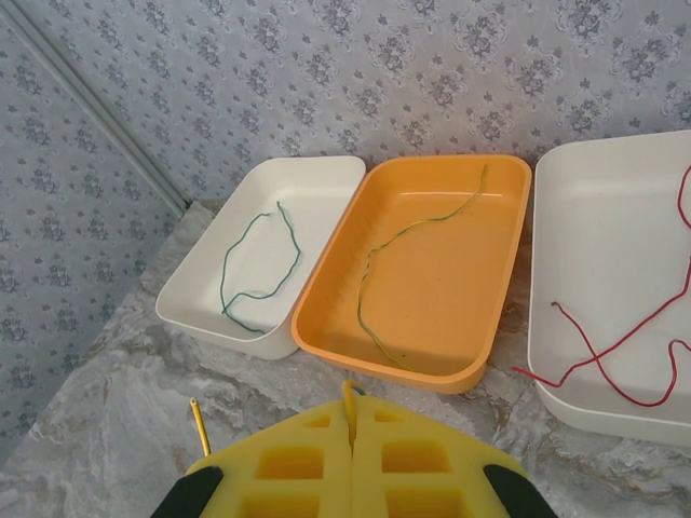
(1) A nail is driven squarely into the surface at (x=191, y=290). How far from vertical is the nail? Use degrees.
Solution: 83 deg.
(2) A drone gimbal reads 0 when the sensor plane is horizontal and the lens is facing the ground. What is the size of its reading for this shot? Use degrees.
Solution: 46 deg.
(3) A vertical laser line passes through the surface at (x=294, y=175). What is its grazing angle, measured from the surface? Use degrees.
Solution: 7 deg.
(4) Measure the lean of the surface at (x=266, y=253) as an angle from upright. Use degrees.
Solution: 89 deg.
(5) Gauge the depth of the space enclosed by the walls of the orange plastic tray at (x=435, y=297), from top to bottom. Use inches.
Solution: 2.7 inches.
